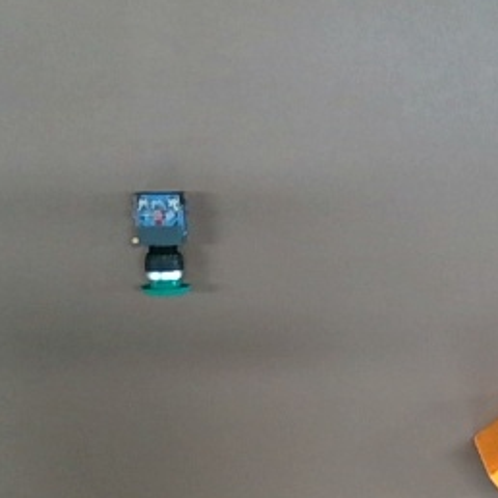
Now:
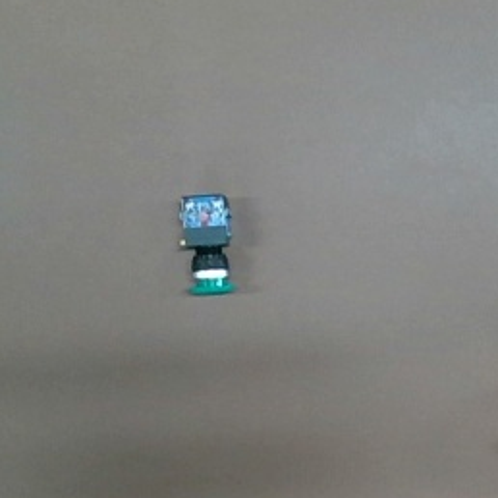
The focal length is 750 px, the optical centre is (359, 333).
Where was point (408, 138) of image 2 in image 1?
[378, 140]
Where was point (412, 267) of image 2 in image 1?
[374, 275]
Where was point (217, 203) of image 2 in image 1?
[172, 202]
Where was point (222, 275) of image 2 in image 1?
[177, 276]
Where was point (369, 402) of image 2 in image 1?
[324, 406]
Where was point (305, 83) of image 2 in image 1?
[271, 75]
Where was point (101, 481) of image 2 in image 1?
[48, 471]
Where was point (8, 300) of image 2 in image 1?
out of view
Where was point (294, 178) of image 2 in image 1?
[255, 176]
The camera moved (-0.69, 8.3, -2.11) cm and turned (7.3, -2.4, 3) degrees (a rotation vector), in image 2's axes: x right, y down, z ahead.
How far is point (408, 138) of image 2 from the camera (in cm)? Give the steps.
Same point in image 1: (378, 140)
Lens distortion: small
Corrected for the turn = (378, 140) rotated by (-7.3, 2.4, -3) degrees = (401, 237)
Parallax in y = 237 - 138 = 99 px
Pixels from centre = 237 - 333 = -96 px
Depth = (focal length * move down - pixels from centre * move ahead) / parallax = (750 * 8.3 - (-96) * (-2.11)) / 99 = (6225 - 202.56) / 99 = 6022.44 / 99 = 60.8 cm
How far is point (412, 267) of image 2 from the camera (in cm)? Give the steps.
Same point in image 1: (374, 275)
Lens distortion: small
Corrected for the turn = (374, 275) rotated by (-7.3, 2.4, -3) degrees = (405, 369)
Parallax in y = 369 - 267 = 102 px
Pixels from centre = 369 - 333 = 36 px
Depth = (focal length * move down - pixels from centre * move ahead) / parallax = (750 * 8.3 - 36 * (-2.11)) / 102 = (6225 - (-75.96)) / 102 = 6300.96 / 102 = 61.8 cm
